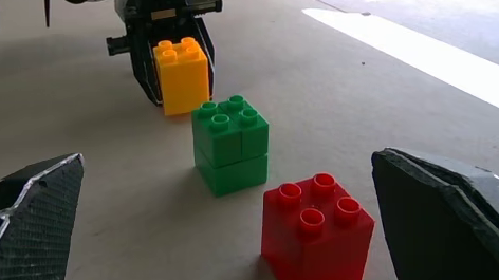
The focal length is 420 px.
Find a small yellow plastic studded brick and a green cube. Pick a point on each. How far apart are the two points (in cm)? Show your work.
Small yellow plastic studded brick: pixel (182, 66), depth ≈ 26.7 cm
Green cube: pixel (240, 175), depth ≈ 22.0 cm
Offset in the image plane ≈ 7.1 cm
Depth offset = 26.7 − 22.0 = 4.7 cm
Straight-line distance = √(offset in the image plane² + depth offset²) = √(7.1² + 4.7²) = 8.5 cm
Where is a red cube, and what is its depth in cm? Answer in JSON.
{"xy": [316, 237], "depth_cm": 15.0}
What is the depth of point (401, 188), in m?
0.086
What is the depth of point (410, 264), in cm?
8.1
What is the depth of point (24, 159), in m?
0.262
